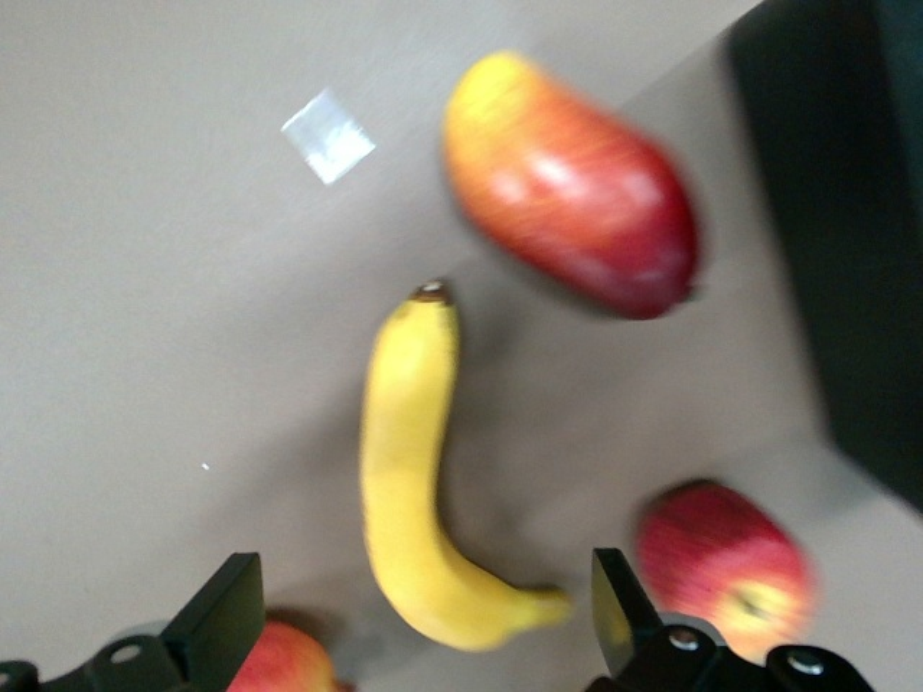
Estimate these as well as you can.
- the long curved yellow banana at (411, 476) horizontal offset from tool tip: left: 0.5 inches
